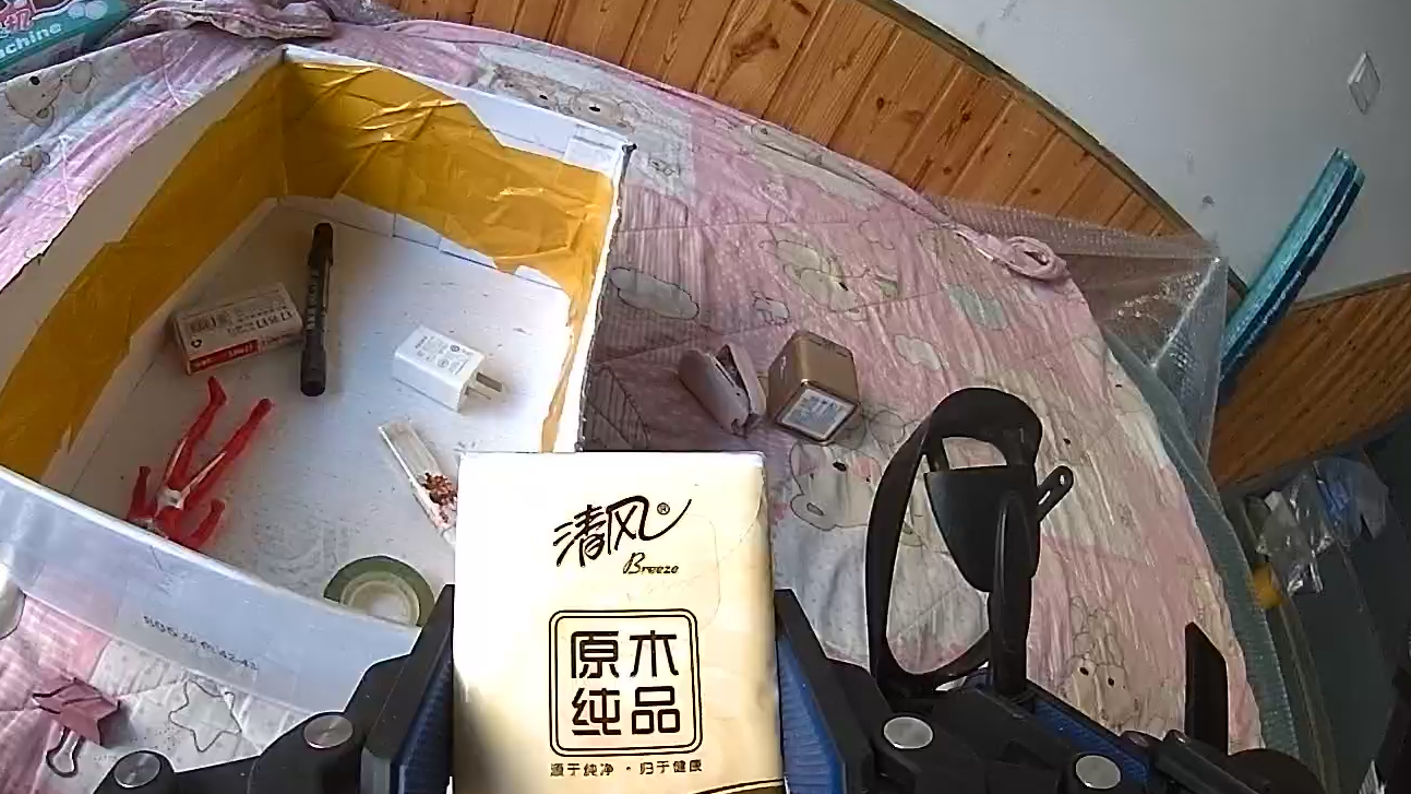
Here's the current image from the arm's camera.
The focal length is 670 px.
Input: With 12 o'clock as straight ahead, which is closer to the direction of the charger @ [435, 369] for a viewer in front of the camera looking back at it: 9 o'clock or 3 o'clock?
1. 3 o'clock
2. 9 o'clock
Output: 1
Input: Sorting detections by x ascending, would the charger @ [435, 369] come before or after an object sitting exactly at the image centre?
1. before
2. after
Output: 1
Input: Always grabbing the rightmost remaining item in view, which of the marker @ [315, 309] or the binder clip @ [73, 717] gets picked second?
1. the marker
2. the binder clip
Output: 2
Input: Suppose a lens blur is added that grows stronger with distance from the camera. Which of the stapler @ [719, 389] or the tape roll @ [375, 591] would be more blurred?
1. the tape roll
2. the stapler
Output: 2
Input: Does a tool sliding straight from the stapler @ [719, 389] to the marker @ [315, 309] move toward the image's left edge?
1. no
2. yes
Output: 2
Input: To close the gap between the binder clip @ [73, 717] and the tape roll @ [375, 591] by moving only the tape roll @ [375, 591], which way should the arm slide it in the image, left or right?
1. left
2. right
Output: 1
